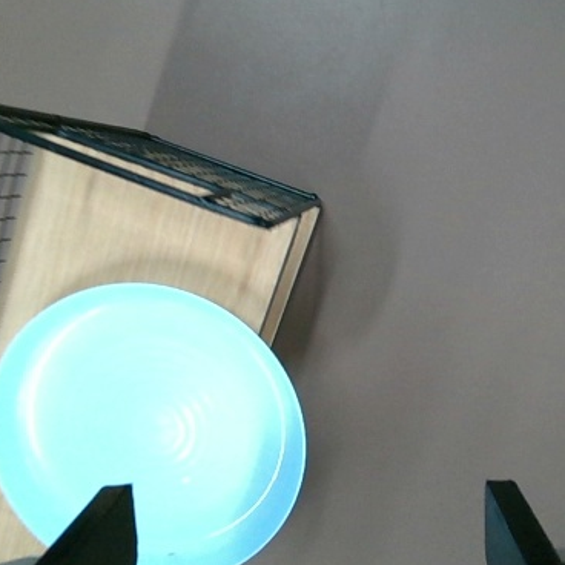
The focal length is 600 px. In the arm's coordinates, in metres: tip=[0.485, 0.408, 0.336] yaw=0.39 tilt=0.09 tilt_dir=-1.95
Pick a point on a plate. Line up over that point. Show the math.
Plate: at (138, 384)
Where the gripper would land: (358, 272)
Offset right in the image ≈ -0.123 m
Offset up in the image ≈ -0.037 m
Image right, in the arm's axes = (cos(yaw), sin(yaw)) = (cos(0.39), sin(0.39)) = (0.925, 0.380)
Image up, in the arm's axes = (-sin(yaw), cos(yaw)) = (-0.380, 0.925)
Move = offset right × image right + offset up × image up = -0.123 × (0.925, 0.380) + (-0.037) × (-0.380, 0.925) = (-0.100, -0.081) m
Target = tip + move = (0.485, 0.408) + (-0.100, -0.081) = (0.385, 0.327) m
Distance to move = √((-0.100)² + (-0.081)²) = 0.129 m
Already lined up (within 0.02 m)? 0.129 ≥ 0.02, so no
